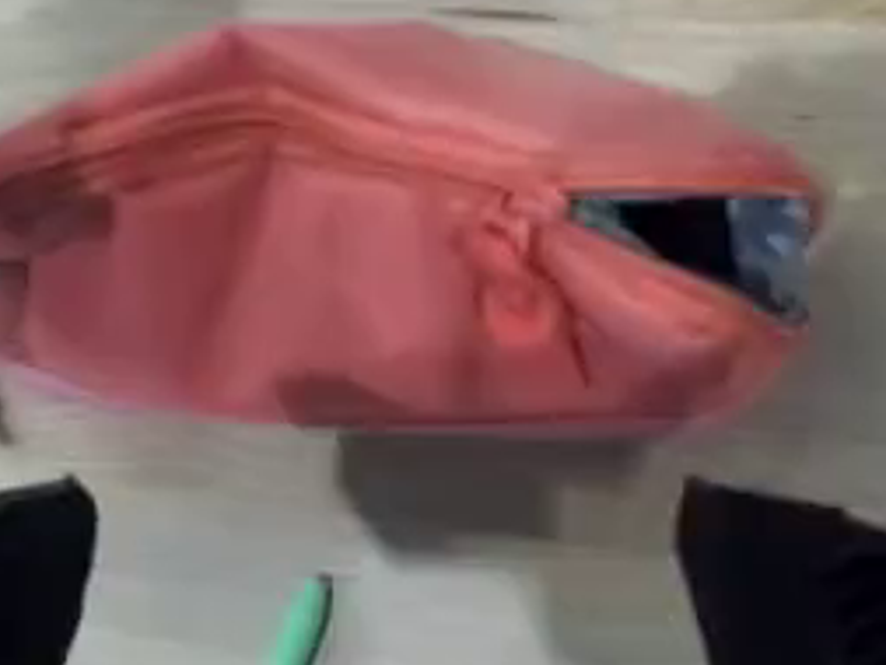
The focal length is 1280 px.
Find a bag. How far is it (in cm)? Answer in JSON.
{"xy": [348, 225], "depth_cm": 27.9}
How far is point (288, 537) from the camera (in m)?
0.365
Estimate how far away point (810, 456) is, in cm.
32.3
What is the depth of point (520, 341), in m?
0.264
